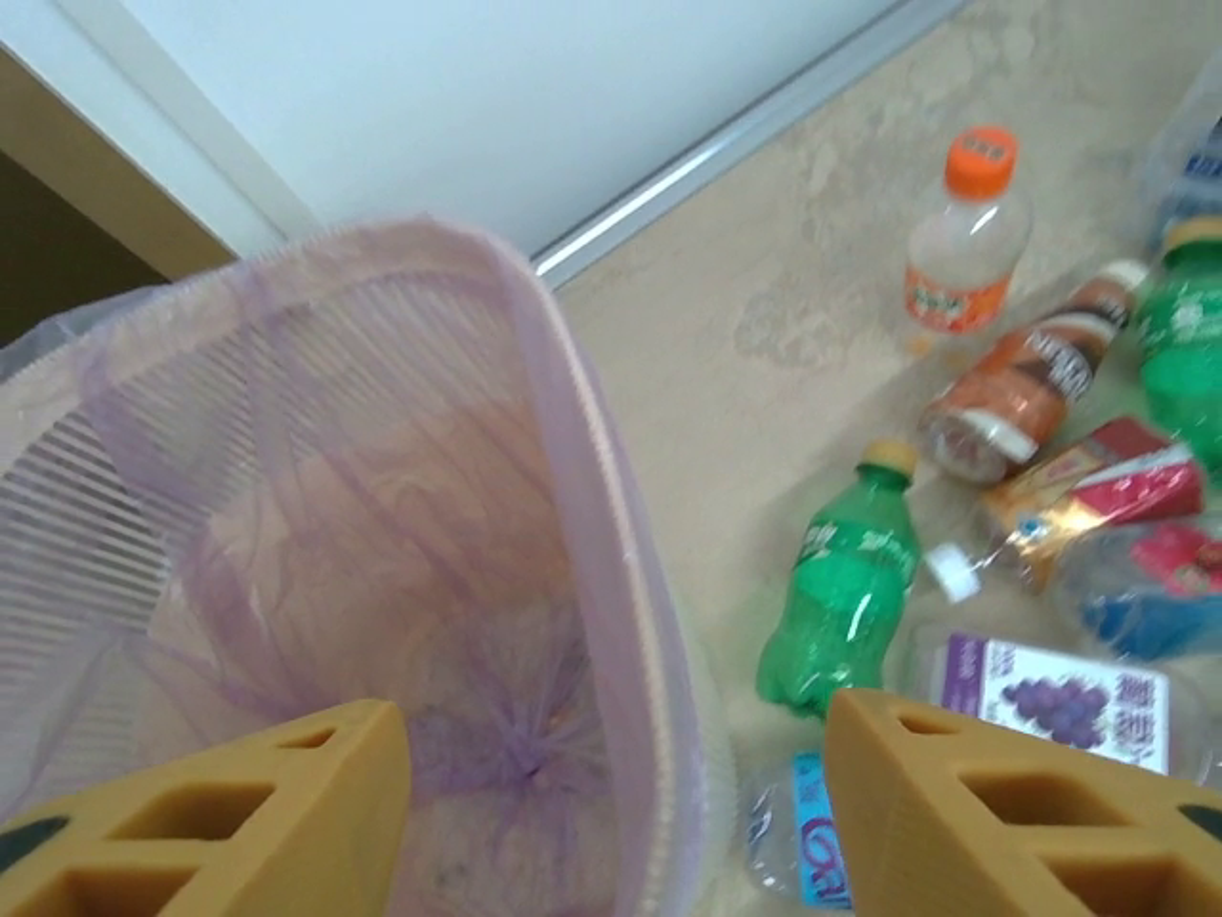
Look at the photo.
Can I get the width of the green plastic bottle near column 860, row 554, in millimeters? Something like 58mm.
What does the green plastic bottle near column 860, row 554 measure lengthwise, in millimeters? Approximately 159mm.
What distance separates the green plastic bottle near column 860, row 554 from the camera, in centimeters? It's roughly 38.8cm from the lens.
